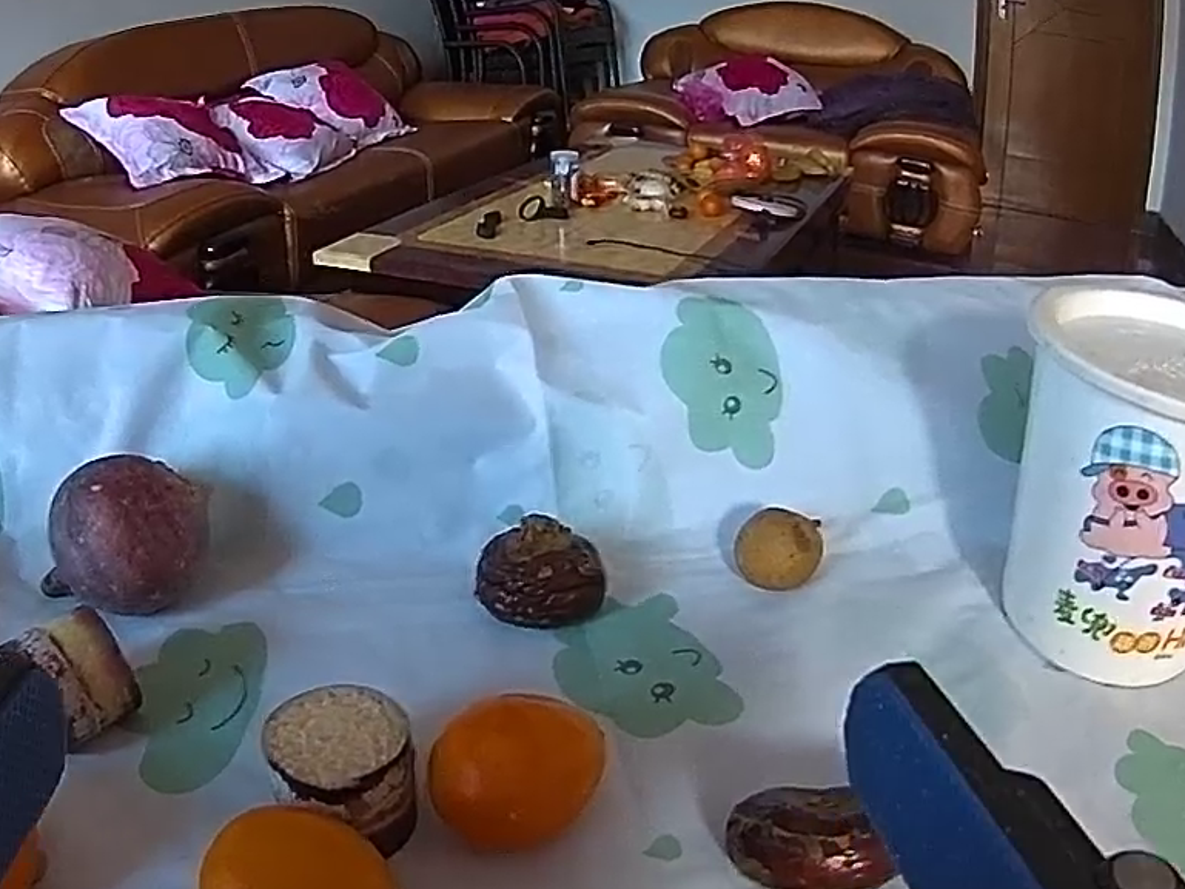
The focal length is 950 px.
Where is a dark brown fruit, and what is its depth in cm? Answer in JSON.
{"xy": [538, 575], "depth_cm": 26.6}
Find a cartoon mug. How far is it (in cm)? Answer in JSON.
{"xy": [1173, 415], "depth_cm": 18.4}
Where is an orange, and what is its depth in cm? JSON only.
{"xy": [513, 777], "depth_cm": 18.9}
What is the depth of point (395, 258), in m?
1.708
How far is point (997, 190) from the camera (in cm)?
375.9
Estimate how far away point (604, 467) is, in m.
0.314
